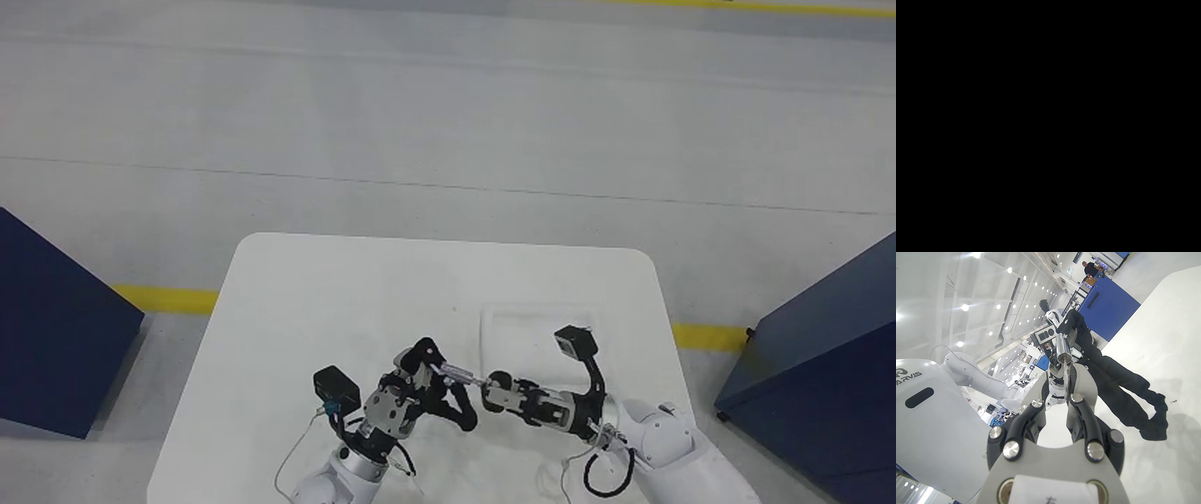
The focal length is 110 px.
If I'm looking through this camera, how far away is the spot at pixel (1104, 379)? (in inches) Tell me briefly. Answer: 6.4 inches from the camera.
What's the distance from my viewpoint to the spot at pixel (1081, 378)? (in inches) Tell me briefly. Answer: The spot at pixel (1081, 378) sits about 3.9 inches away.
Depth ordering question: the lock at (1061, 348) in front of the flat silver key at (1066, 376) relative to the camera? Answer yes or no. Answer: No
